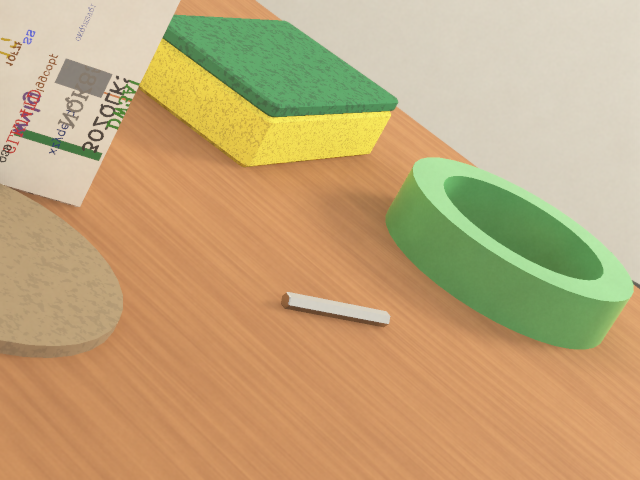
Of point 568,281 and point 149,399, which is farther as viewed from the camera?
point 568,281

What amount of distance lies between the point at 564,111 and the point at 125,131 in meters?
3.062

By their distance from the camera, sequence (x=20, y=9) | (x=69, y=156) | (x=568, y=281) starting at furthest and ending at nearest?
1. (x=568, y=281)
2. (x=69, y=156)
3. (x=20, y=9)

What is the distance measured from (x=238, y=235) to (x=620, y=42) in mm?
3064

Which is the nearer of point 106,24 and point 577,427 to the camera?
point 106,24

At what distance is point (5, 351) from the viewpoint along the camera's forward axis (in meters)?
0.402

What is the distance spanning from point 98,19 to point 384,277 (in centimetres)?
16.6

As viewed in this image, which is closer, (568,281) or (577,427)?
(577,427)

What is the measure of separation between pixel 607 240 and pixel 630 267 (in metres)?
0.086

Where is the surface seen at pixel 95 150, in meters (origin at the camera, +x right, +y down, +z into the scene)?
(-0.072, -0.029, 0.492)

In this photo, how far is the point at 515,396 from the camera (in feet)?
1.777

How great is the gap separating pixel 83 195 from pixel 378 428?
0.123 m

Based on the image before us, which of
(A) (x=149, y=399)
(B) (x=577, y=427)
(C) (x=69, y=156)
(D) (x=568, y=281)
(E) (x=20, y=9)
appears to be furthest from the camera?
(D) (x=568, y=281)

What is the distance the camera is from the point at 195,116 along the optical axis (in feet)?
2.014

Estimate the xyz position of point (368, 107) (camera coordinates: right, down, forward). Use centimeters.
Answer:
(2.1, -5.8, 66.5)

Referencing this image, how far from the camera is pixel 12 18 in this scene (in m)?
0.459

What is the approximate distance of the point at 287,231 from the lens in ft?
1.878

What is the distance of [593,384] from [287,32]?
0.723ft

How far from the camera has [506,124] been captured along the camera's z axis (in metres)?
3.596

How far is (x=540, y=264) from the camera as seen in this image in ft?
2.211

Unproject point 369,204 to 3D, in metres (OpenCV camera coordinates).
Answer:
(0.021, -0.015, 0.643)

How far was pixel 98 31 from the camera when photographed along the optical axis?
0.471 meters

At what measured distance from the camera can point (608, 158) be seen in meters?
3.578
